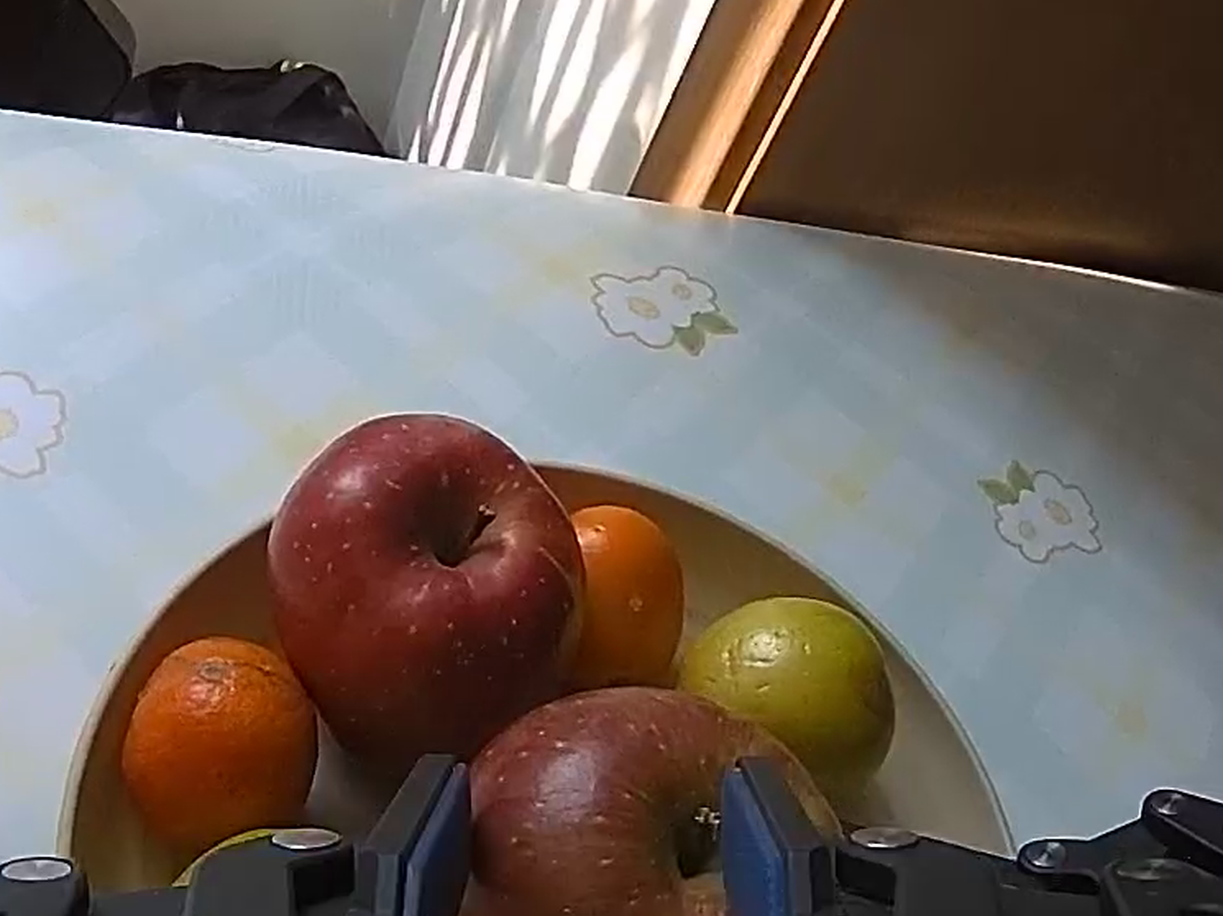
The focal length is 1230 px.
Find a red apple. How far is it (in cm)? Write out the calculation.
Position in the image: (425, 567)
Opposite edges: (296, 672), (550, 492)
Span in pixels = sqrt((550 - 296)^2 + (672 - 492)^2) = 311 px
Real span ≈ 5.8 cm
Distance from the camera = focal length * real span / span in pixels = 1230 * 5.8 / 311 = 22.9 cm
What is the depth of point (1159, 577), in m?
0.368
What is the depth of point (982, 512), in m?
0.358
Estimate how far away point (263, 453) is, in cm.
28.9
